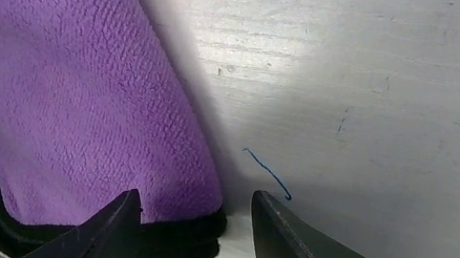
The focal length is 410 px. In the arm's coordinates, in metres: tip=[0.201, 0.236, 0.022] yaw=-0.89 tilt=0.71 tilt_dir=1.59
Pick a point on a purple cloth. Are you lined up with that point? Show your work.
Purple cloth: pixel (78, 103)
Spot straight below the gripper: (196, 200)
Offset right in the picture ≈ -0.053 m
Offset up in the picture ≈ 0.028 m
Picture right, in the arm's axes = (cos(yaw), sin(yaw)) = (cos(-0.89), sin(-0.89)) = (0.629, -0.777)
Picture up, in the arm's axes = (-sin(yaw), cos(yaw)) = (0.777, 0.629)
Move = offset right * picture right + offset up * picture up = -0.053 * (0.629, -0.777) + 0.028 * (0.777, 0.629) = (-0.012, 0.059) m
New position = tip + move = (0.201, 0.236) + (-0.012, 0.059) = (0.189, 0.295) m
Distance to move = sqrt((-0.012)^2 + 0.059^2) = 0.060 m
Lined up (within 0.02 m)? 0.060 >= 0.02, so no
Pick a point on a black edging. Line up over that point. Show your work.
Black edging: pixel (173, 244)
Spot straight below the gripper: (196, 200)
Offset right in the picture ≈ -0.005 m
Offset up in the picture ≈ -0.018 m
Picture right, in the arm's axes = (cos(yaw), sin(yaw)) = (cos(-0.89), sin(-0.89)) = (0.629, -0.777)
Picture up, in the arm's axes = (-sin(yaw), cos(yaw)) = (0.777, 0.629)
Move = offset right * picture right + offset up * picture up = -0.005 * (0.629, -0.777) + (-0.018) * (0.777, 0.629) = (-0.017, -0.007) m
New position = tip + move = (0.201, 0.236) + (-0.017, -0.007) = (0.184, 0.229) m
Distance to move = sqrt((-0.017)^2 + (-0.007)^2) = 0.018 m
Already lined up (within 0.02 m)? 0.018 < 0.02, so yes
